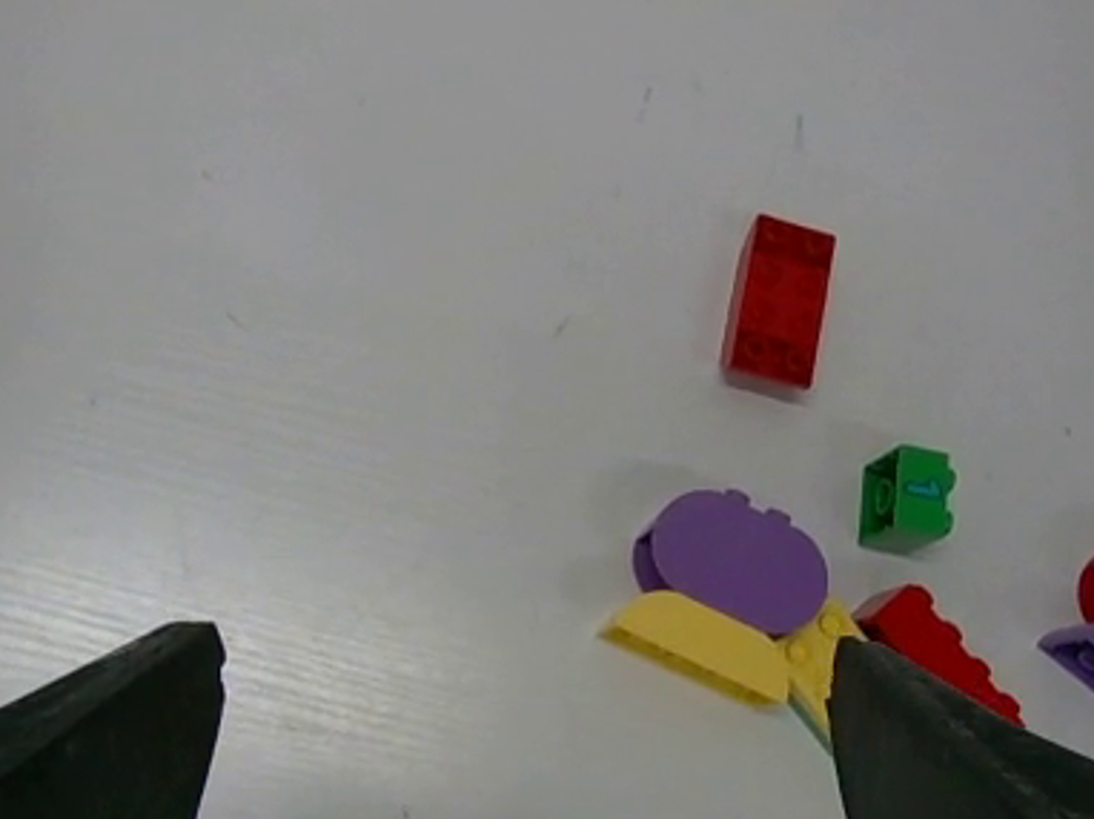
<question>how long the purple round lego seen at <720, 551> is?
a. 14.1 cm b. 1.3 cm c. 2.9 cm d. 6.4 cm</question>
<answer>d</answer>
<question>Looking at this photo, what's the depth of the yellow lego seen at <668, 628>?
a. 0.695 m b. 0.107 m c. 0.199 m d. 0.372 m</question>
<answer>d</answer>
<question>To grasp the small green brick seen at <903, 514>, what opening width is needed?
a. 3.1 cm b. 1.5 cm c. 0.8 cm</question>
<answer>a</answer>
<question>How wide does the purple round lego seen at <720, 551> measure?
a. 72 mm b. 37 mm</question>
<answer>b</answer>
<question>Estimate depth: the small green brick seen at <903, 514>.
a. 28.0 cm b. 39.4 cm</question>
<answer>b</answer>
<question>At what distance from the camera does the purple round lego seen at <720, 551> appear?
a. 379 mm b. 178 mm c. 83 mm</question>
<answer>a</answer>
